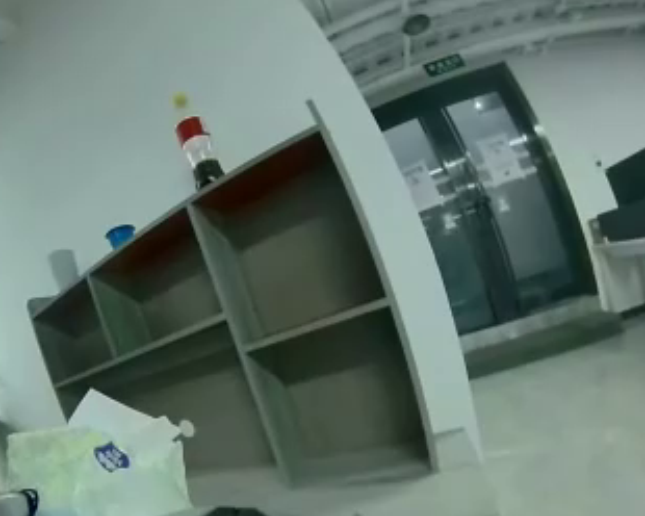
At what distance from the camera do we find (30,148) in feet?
2.687

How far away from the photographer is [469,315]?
3.141 m

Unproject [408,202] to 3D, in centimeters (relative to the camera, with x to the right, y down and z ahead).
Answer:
(15.4, -10.0, 59.1)

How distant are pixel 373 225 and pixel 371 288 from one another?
0.367 feet

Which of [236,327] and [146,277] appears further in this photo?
[146,277]

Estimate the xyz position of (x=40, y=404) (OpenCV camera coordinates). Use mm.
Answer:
(-1039, 497, 768)

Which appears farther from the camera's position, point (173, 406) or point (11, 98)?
point (11, 98)

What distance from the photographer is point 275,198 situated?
0.638 m

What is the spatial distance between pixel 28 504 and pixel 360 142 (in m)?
0.683

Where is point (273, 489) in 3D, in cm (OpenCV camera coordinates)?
(-7.1, 42.5, 47.3)

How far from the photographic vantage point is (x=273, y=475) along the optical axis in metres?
0.529

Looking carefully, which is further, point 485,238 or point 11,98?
point 485,238

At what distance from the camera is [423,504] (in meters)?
0.351

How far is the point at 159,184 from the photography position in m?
0.691

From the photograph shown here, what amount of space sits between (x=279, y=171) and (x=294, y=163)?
0.029 m

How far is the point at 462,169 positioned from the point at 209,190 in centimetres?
324.6

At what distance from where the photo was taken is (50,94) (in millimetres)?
810

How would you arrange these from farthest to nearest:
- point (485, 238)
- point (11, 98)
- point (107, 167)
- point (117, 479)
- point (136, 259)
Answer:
point (485, 238)
point (11, 98)
point (107, 167)
point (136, 259)
point (117, 479)

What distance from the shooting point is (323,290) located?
1.981ft

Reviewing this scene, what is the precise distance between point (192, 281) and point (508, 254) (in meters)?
3.239

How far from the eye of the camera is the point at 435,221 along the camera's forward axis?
3273mm

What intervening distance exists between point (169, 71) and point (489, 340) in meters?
3.238

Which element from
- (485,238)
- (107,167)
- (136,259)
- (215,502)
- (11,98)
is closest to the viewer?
(215,502)
